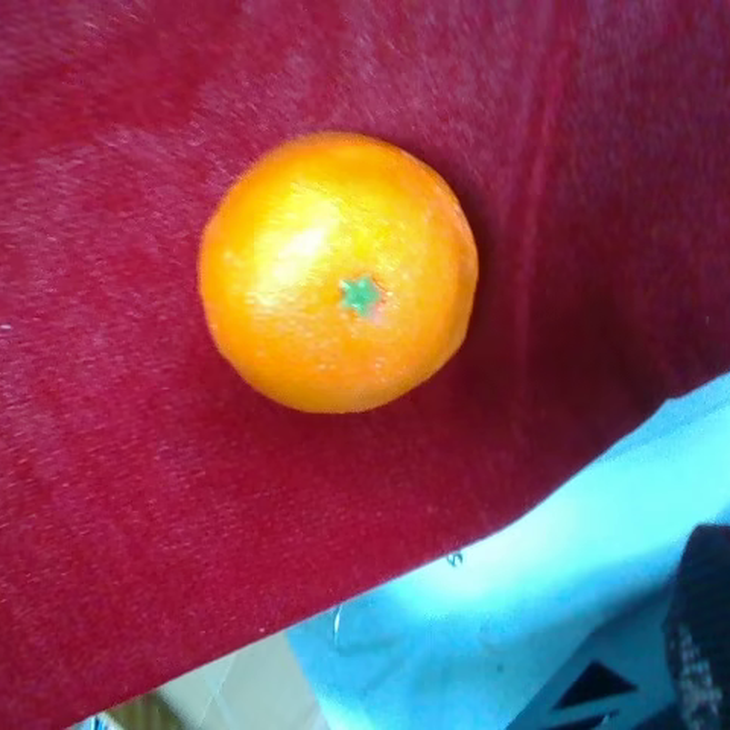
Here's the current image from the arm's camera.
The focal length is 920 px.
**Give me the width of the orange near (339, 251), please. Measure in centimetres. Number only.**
7.0

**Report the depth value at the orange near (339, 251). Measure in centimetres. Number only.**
21.8

